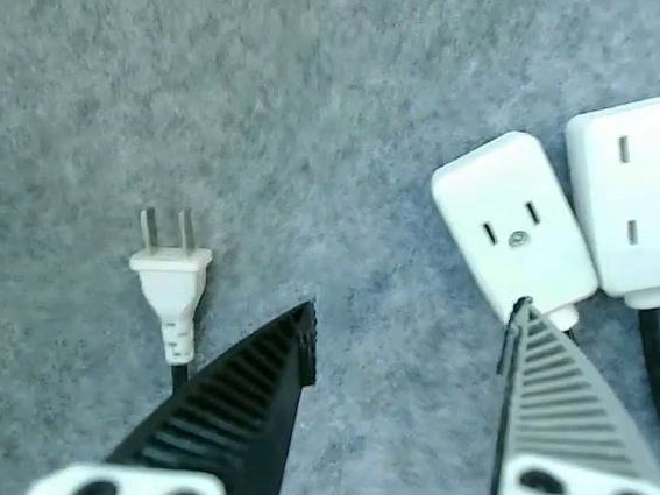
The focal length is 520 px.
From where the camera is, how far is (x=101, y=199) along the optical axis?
171mm

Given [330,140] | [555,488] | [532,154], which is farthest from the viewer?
[330,140]

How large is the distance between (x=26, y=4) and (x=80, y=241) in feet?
0.240

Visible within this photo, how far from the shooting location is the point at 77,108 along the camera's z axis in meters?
0.165

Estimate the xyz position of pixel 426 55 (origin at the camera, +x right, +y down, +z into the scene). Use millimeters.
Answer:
(27, -53, 145)

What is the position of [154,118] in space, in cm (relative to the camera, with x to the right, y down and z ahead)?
(-5.3, -3.9, 16.1)

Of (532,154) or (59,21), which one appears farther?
(59,21)

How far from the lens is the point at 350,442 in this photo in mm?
176

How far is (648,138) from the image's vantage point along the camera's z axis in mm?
125

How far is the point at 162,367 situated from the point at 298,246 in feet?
0.216

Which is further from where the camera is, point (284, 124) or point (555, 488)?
point (284, 124)

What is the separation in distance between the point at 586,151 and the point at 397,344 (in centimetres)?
7.7

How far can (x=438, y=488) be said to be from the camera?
0.175 m

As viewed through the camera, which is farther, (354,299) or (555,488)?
(354,299)

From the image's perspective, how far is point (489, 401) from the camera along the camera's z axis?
164 mm

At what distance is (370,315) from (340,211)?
0.034 metres

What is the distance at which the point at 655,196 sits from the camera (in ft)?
0.421

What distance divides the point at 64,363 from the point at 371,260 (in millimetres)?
116

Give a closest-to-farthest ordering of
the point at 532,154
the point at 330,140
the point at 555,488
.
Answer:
the point at 555,488, the point at 532,154, the point at 330,140

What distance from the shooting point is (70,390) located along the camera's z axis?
0.627ft

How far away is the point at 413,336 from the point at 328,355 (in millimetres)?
28

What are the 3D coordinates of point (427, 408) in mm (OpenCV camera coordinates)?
(31, 52, 169)

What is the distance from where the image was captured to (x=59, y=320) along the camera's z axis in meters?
0.184
